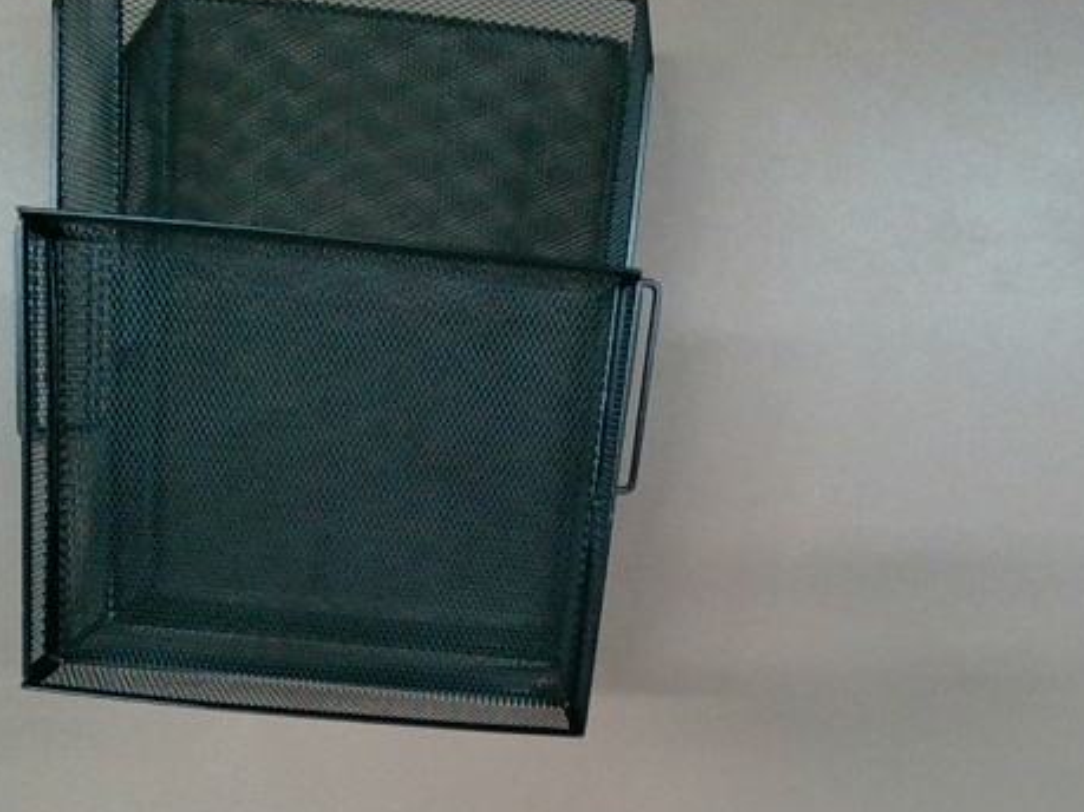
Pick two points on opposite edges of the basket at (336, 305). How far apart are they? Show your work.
True size ~ 25.3 cm
Edge pixels: (22, 315), (634, 364)
Size in the image = sqrt((634 - 22)**2 + (364 - 315)**2) = 614 px
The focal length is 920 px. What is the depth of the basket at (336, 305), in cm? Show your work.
Distance from the camera = focal length * true size / size in the image = 920 * 25.3 / 614 = 37.9 cm
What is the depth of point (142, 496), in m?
0.49
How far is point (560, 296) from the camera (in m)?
0.38
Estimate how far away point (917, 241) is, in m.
0.50
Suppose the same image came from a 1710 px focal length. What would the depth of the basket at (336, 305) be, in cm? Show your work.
Distance from the camera = focal length * true size / size in the image = 1710 * 25.3 / 614 = 70.5 cm
